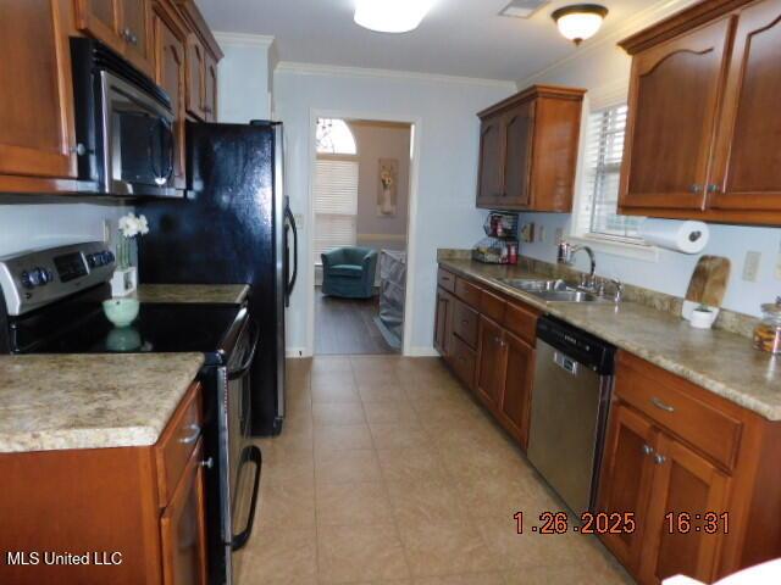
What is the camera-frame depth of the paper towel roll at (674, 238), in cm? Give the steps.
Edges: (638, 234), (709, 237)
Real size across the line of sight: about 31.2 cm
Size in pixels = sqrt((709 - 638)^2 + (237 - 234)^2) = 71 px
Focal length: about 510 px
Distance = focal length * real size / size in pixels = 510 * 31.2 / 71 = 224.1 cm
